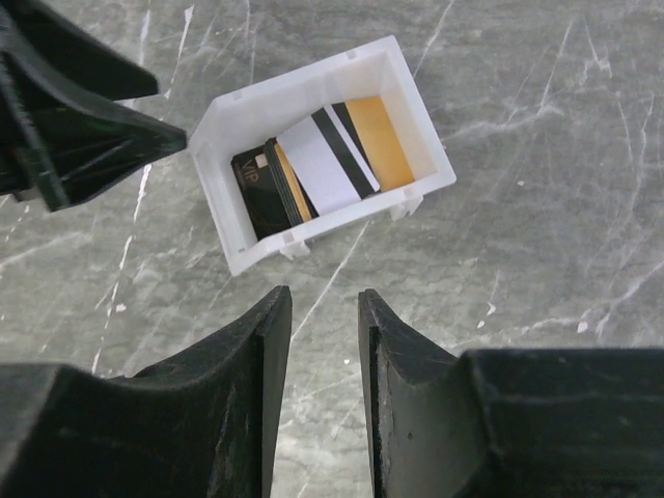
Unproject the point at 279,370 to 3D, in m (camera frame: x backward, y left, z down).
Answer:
(-0.144, 0.021, 0.044)

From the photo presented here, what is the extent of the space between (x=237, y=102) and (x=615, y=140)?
33.2 centimetres

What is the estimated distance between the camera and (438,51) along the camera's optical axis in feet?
1.249

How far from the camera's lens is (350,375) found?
34.2 cm

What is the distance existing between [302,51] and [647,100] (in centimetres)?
32.2

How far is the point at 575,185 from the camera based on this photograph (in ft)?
1.184

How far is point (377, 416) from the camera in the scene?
4.34 inches

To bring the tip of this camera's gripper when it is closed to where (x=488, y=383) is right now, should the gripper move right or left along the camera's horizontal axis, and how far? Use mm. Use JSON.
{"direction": "right", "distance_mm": 17}

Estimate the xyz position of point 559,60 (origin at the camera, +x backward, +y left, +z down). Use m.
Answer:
(-0.377, -0.205, -0.173)

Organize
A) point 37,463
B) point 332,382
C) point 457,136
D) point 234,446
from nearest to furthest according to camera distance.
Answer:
point 37,463 < point 234,446 < point 332,382 < point 457,136

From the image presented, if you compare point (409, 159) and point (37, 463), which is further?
point (409, 159)

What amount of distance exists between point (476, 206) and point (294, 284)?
0.174m

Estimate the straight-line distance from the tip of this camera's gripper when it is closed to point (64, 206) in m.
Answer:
0.159

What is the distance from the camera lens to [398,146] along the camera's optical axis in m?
0.354

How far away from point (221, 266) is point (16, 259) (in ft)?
0.614

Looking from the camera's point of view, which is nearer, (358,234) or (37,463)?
(37,463)

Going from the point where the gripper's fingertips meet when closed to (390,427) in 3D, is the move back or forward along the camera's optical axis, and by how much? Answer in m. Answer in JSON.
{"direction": "back", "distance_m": 0.066}

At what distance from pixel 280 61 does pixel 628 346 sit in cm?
39.7

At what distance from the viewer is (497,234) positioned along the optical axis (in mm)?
356

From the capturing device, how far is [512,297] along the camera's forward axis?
1.144 feet

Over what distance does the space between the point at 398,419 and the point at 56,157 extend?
0.703ft

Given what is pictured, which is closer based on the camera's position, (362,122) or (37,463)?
(37,463)

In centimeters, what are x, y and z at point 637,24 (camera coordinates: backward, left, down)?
(-38.0, -28.0, -20.9)

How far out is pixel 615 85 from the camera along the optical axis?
373 millimetres

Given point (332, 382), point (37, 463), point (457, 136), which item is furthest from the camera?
point (457, 136)

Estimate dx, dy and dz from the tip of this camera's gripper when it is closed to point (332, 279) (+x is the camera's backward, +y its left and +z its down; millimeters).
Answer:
(-204, 3, 12)

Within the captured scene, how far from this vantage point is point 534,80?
375 mm
